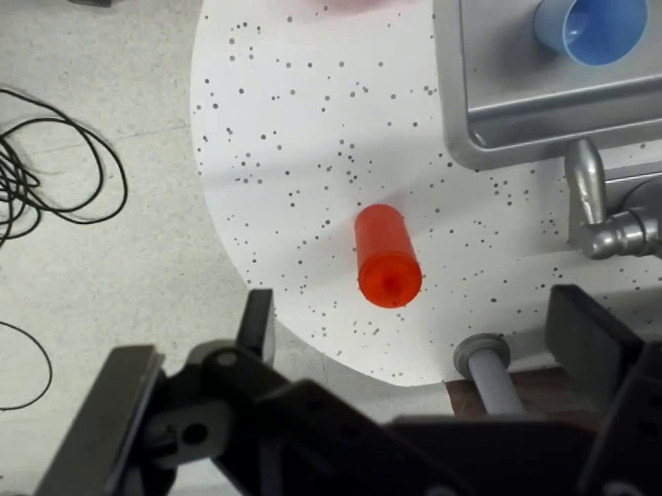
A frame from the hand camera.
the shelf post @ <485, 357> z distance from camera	37.9 centimeters
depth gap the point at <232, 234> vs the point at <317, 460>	27.4 centimeters
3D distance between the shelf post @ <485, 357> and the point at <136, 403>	32.6 centimeters
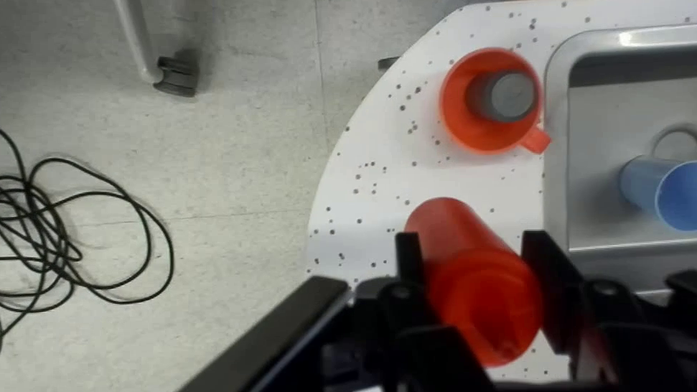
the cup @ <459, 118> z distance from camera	29.0 centimeters
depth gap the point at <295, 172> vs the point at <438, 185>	57.0 centimeters
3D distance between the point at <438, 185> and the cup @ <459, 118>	6.0 centimeters
